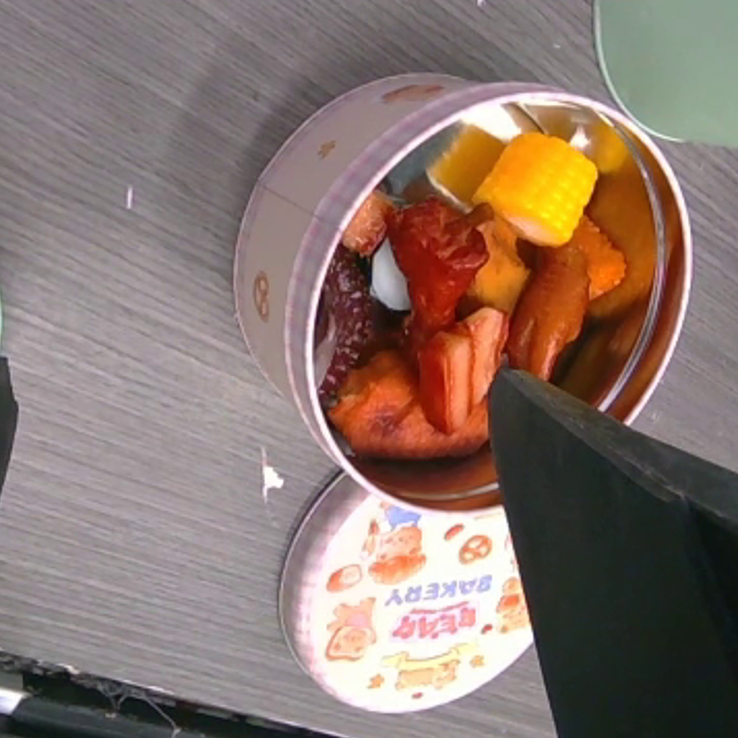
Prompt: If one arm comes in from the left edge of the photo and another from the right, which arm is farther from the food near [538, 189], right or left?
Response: left

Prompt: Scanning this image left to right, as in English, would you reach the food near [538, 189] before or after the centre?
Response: after

